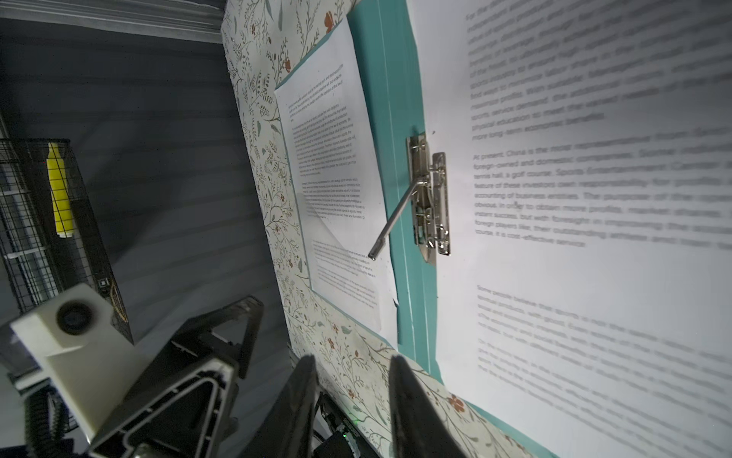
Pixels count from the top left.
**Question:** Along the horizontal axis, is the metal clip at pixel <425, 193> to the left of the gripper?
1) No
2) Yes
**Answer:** 1) No

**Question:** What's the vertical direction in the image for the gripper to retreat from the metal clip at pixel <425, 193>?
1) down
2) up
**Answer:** 1) down

